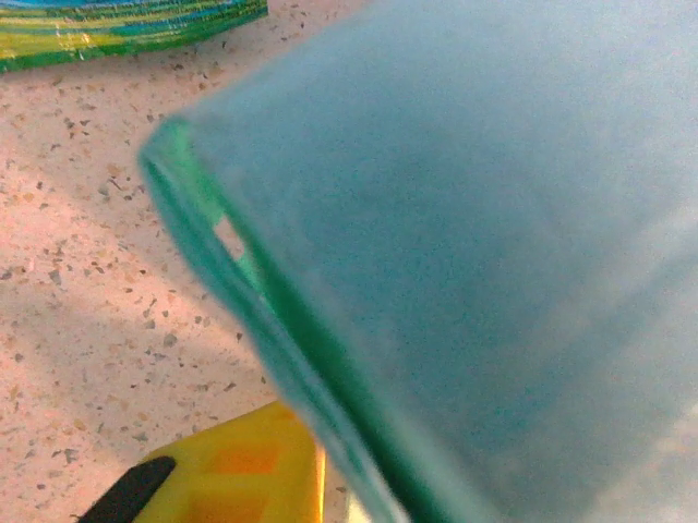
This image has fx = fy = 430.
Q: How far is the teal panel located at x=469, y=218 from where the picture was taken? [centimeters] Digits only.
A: 12.5
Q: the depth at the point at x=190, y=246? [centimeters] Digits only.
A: 12.1
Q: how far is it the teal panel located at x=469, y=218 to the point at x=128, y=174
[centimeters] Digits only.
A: 10.2
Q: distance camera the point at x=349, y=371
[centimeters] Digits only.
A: 10.4
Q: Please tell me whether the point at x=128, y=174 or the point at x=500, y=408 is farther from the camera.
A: point at x=128, y=174
